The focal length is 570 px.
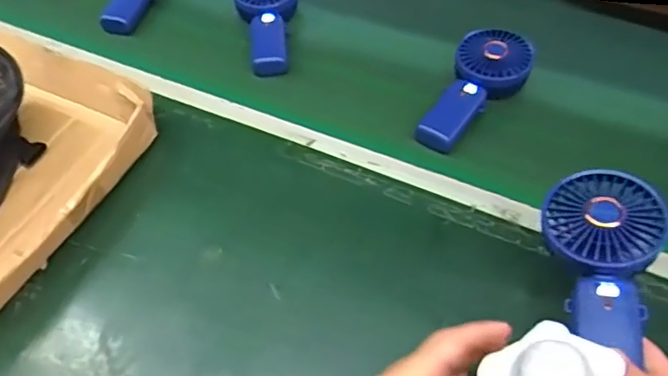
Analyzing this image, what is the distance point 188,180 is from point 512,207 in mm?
324

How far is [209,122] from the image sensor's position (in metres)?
0.616

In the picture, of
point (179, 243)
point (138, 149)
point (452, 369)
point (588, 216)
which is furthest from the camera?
point (138, 149)

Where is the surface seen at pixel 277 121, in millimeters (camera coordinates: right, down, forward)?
(-65, -75, 646)

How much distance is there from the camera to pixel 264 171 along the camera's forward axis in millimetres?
577

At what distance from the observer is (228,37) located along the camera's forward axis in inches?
32.21

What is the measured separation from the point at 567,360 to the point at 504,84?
375 mm

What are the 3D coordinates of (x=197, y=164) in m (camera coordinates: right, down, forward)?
(-0.141, -0.025, 0.586)

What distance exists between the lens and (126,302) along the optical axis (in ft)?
1.674

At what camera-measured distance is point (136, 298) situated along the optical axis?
1.683 feet

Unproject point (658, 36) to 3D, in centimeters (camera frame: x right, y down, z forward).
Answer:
(42.8, -19.9, 74.9)

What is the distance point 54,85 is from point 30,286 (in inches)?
10.12

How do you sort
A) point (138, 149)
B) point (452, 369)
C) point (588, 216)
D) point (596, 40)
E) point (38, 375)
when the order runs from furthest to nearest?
point (596, 40), point (138, 149), point (38, 375), point (588, 216), point (452, 369)

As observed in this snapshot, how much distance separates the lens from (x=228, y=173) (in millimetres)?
578

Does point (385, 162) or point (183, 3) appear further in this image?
point (183, 3)

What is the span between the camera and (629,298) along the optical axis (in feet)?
1.284

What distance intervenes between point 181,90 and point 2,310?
299mm

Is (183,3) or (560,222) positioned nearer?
(560,222)

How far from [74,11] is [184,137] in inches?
17.02

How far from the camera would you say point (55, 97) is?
0.661 meters

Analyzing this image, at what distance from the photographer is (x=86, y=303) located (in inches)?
20.24

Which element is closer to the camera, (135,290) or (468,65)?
(135,290)

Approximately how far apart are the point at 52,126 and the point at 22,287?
8.02 inches
